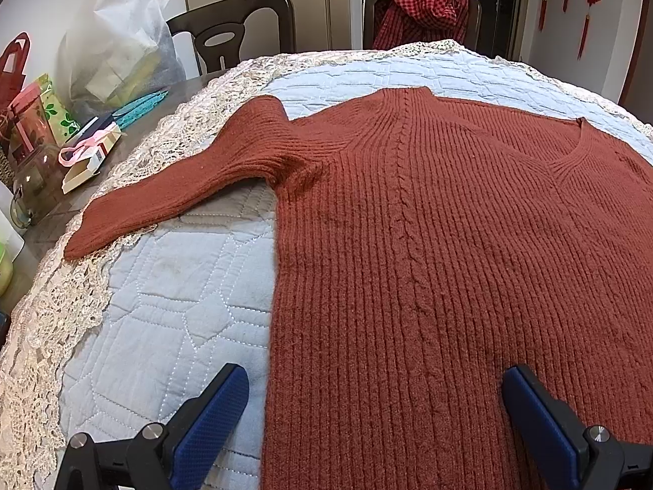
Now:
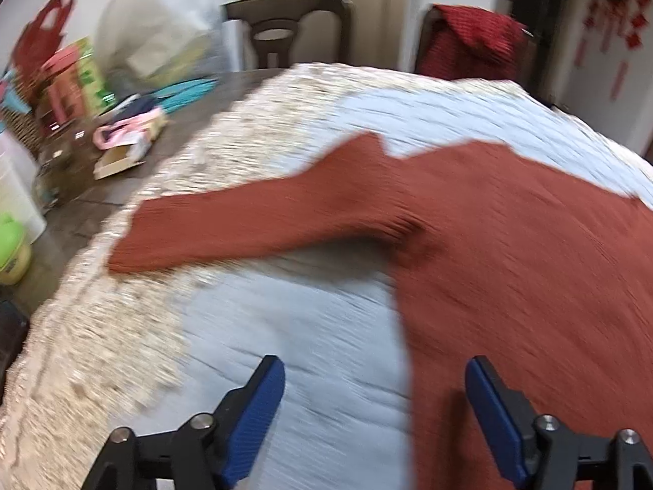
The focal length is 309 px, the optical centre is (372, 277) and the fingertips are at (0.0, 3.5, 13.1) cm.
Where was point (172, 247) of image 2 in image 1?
[110, 226]
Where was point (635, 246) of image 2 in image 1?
[578, 162]
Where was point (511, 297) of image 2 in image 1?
[396, 210]
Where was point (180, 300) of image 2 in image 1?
[110, 264]
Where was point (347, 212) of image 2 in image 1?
[233, 162]
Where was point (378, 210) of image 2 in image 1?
[257, 154]
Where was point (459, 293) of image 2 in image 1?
[334, 212]
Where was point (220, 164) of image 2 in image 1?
[158, 157]
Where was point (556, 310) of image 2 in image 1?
[456, 219]
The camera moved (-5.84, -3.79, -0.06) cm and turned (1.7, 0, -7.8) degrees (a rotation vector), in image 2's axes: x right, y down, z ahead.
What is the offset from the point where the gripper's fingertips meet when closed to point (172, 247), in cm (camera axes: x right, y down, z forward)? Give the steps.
Match in image 1: (110, 226)
Lens distortion: too large to triangulate
Depth by eye: about 16.0 cm
Right of the camera: about -12.2 cm
Down from the camera: about -1.8 cm
From the fingertips = (right, down, depth) - fingertips = (-12.2, -1.8, 16.0) - (0.0, 3.5, 13.1) = (-12.2, -5.3, 2.9) cm
Between the fingers? no
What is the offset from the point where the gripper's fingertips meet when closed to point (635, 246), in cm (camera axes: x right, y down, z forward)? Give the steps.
Match in image 1: (578, 162)
Lens distortion: too large to triangulate
Depth by eye: about 20.6 cm
Right of the camera: about 24.1 cm
Down from the camera: about -2.8 cm
From the fingertips = (right, down, depth) - fingertips = (24.1, -2.8, 20.6) - (0.0, 3.5, 13.1) = (24.1, -6.3, 7.5) cm
Between the fingers? no
